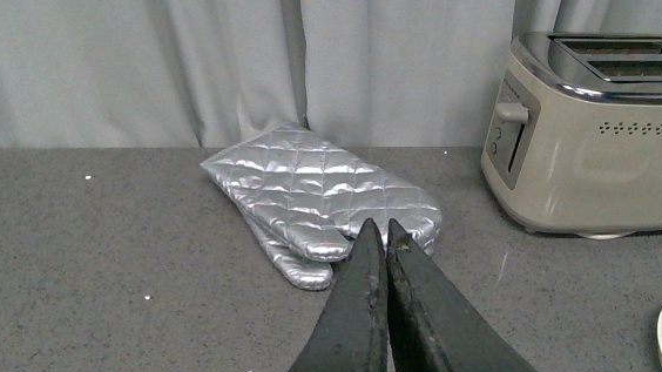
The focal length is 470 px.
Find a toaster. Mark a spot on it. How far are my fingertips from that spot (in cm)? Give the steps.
Where the fingertips would meet: pixel (376, 232), depth ≈ 10.2 cm
Toaster: pixel (594, 151), depth ≈ 45.2 cm
Forward = object depth - fingertip depth = 45.2 - 10.2 = 35.0 cm
Right of the fingertips ≈ 24.7 cm
Down from the fingertips ≈ -1.4 cm
Straight-line distance = sqrt(forward^2 + right^2 + down^2) = sqrt(35.0^2 + 24.7^2 + (-1.4)^2) = 42.9 cm
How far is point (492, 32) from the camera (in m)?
0.585
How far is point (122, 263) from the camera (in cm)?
47.6
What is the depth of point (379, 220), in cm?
47.4
